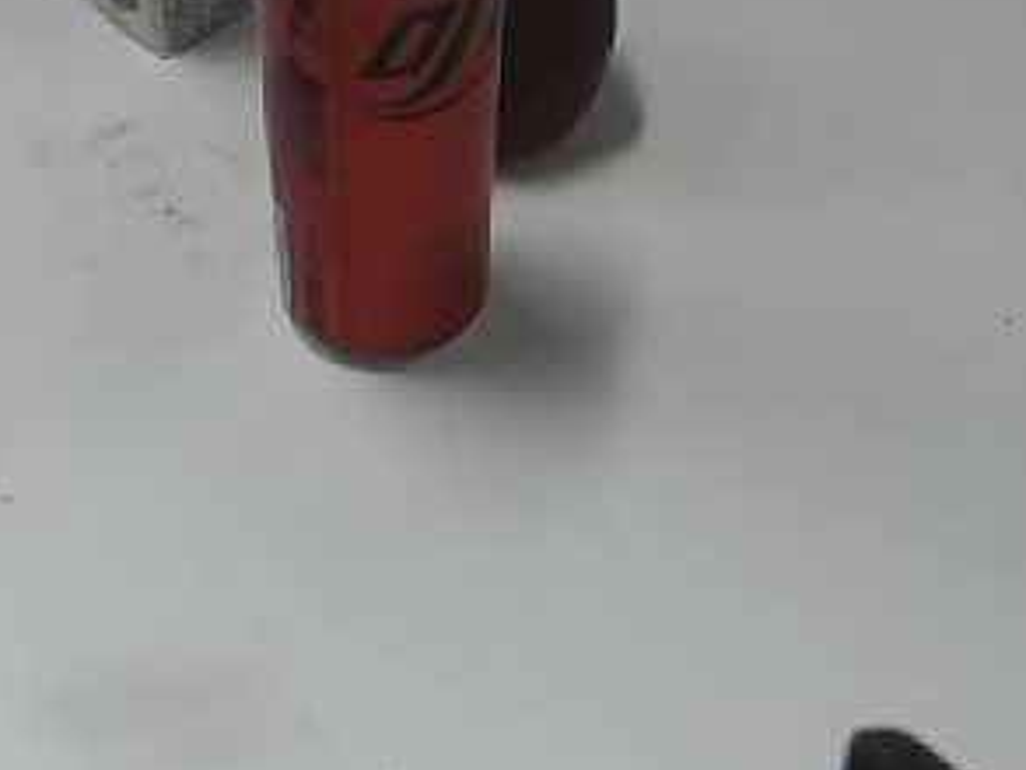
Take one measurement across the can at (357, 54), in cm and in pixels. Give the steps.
Physical size ≈ 5.2 cm
Edges: (264, 54), (498, 54)
Apparent size = 498 - 264 = 234 px
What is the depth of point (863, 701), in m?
0.381
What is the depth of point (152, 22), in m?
0.511
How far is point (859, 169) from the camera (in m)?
0.486
